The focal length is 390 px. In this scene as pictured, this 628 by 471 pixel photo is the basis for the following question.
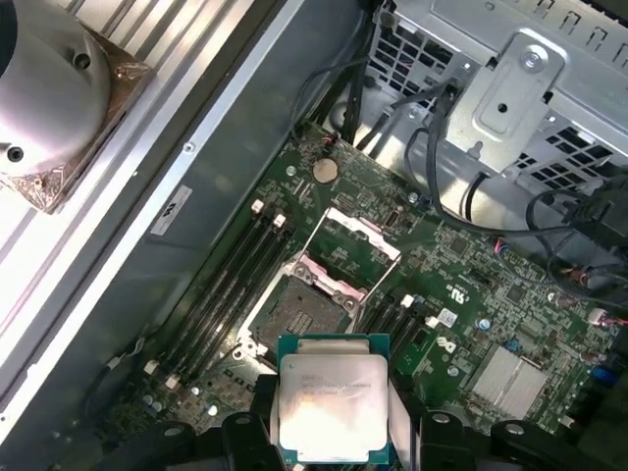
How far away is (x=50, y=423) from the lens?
0.228 metres

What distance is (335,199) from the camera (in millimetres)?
315

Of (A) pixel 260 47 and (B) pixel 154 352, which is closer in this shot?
(A) pixel 260 47

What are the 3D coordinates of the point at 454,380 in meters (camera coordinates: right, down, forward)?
(0.112, 0.110, 0.303)

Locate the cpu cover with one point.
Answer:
(371, 234)

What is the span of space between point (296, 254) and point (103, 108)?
0.208 meters

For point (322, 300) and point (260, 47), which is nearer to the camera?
point (260, 47)

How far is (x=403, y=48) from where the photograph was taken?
27.1 cm

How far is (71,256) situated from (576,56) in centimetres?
40.5

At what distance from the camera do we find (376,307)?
0.308 metres

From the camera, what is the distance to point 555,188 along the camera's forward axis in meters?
0.316

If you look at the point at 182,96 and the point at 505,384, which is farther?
the point at 182,96

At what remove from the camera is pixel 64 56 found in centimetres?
31.1

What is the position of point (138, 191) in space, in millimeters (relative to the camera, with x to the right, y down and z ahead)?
(-74, -21, 166)

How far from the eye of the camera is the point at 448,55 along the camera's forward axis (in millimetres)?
250

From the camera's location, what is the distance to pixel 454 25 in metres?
0.240

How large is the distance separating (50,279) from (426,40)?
0.353 meters

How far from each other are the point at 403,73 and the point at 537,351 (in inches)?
9.50
